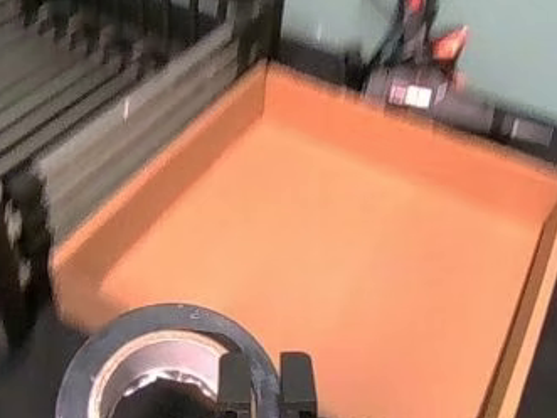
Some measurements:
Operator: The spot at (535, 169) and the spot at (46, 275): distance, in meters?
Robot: 0.265
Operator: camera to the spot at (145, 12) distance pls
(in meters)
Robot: 0.467
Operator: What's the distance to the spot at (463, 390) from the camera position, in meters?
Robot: 0.313
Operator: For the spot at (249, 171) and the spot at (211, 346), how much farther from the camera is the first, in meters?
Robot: 0.220
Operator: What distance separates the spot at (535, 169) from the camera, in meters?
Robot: 0.373
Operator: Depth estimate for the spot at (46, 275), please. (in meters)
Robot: 0.310
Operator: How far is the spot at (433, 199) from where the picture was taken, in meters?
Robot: 0.406
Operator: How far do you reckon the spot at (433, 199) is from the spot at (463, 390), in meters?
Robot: 0.128
